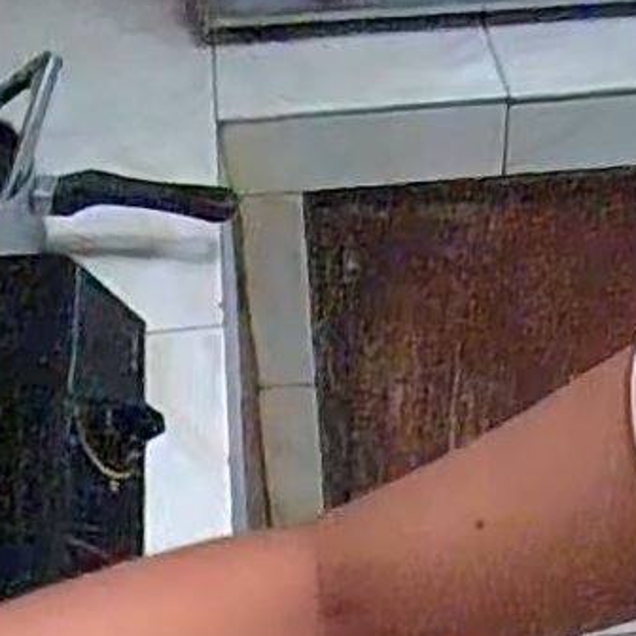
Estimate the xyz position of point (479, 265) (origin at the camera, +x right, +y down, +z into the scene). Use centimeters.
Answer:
(18.6, -6.0, 128.6)

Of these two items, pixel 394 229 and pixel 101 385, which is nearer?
pixel 101 385

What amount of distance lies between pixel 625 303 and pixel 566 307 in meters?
0.070

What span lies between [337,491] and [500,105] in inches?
22.02

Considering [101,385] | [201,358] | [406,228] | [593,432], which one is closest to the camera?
[593,432]

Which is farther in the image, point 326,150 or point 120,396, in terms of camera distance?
point 326,150

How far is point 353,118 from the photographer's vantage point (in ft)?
3.636

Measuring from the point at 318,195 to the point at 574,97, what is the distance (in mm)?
282

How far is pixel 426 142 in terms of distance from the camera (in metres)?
1.146

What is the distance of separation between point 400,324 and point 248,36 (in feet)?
1.233

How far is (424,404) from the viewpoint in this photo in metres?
1.408

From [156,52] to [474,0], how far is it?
0.335 m

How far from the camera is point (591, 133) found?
45.64 inches

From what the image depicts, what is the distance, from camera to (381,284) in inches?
50.86

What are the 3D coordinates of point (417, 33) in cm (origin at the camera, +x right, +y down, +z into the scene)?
(10.5, -30.1, 118.4)

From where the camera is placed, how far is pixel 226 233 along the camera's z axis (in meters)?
0.903

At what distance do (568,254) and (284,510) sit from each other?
0.477 metres

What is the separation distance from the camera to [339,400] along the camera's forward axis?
1391 mm

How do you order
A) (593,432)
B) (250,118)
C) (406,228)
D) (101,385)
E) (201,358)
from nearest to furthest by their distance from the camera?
(593,432)
(101,385)
(201,358)
(250,118)
(406,228)

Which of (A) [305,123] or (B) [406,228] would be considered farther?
(B) [406,228]

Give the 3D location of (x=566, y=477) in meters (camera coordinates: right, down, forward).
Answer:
(0.076, 0.049, 0.345)

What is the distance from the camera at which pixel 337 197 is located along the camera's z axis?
1.191 meters

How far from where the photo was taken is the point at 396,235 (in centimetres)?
124.5
